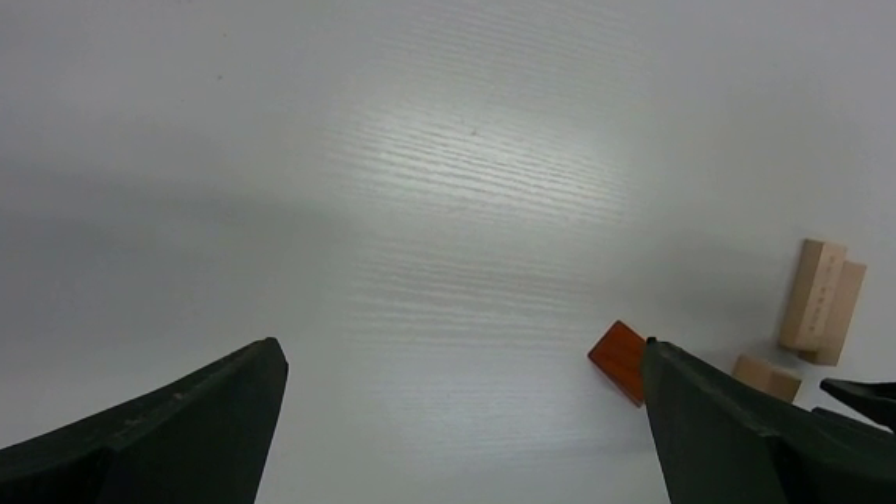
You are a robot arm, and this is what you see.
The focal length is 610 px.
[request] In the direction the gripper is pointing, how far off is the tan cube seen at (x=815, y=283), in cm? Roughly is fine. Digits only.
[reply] 17
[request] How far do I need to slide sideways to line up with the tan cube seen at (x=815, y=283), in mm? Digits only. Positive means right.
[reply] +227
